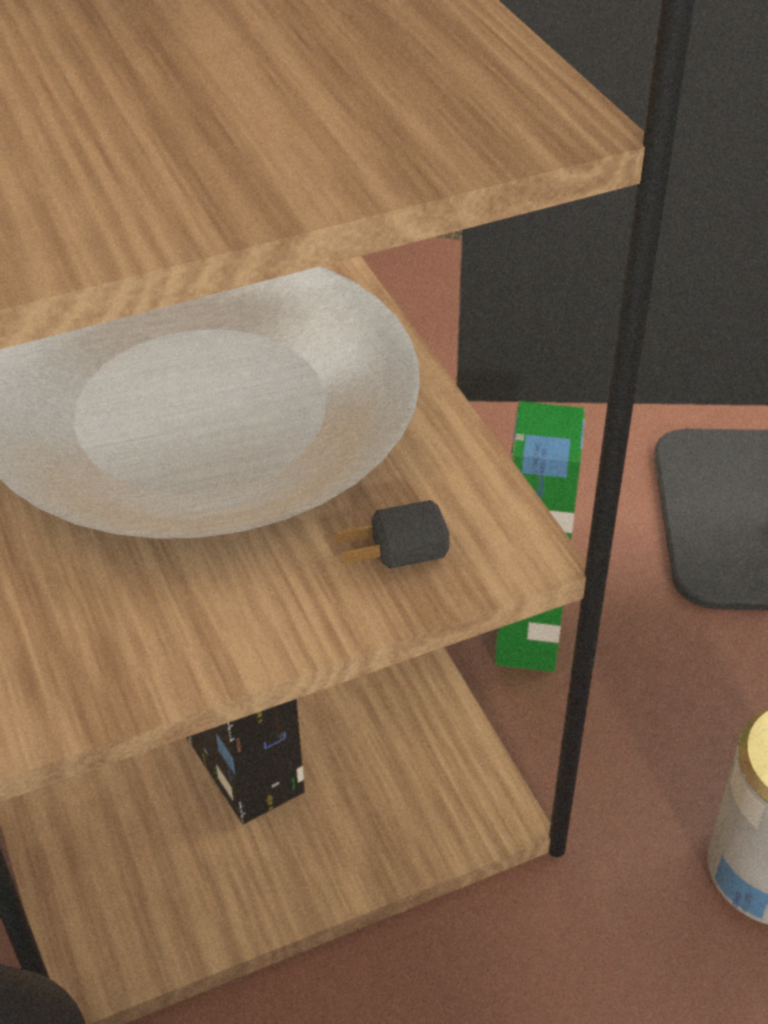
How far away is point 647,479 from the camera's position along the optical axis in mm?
1005

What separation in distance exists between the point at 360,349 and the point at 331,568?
5.58 inches

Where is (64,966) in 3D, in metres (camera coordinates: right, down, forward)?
(-0.166, 0.236, 0.730)

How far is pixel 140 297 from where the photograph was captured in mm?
432

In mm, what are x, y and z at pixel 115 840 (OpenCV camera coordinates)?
(-150, 183, 783)

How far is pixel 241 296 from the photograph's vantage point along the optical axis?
2.492 feet

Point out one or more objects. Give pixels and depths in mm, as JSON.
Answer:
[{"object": "plate", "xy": [208, 408], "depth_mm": 706}]

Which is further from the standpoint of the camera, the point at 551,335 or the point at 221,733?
the point at 551,335

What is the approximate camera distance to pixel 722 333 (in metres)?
0.857

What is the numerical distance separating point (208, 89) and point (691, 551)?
1.776ft

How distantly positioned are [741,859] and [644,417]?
40.7 cm

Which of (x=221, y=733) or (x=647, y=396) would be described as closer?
(x=221, y=733)

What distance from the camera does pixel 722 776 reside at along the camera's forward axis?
2.710 ft

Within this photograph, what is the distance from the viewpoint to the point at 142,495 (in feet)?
2.162

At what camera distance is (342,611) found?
615 millimetres

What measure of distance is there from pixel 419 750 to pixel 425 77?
432 mm

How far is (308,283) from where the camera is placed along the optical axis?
2.479 ft

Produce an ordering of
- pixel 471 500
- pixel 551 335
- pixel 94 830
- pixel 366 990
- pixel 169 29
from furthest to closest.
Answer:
pixel 551 335 → pixel 94 830 → pixel 366 990 → pixel 471 500 → pixel 169 29
